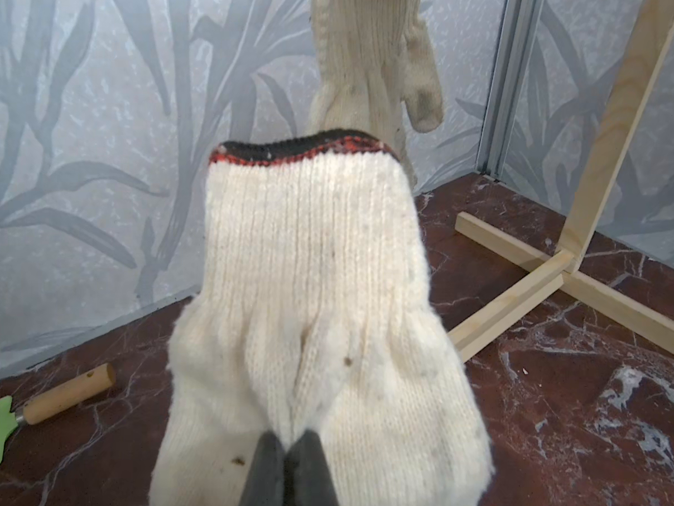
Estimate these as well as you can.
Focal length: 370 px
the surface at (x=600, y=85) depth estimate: 0.547 m
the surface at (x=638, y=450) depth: 0.330 m
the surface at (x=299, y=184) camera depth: 0.099 m
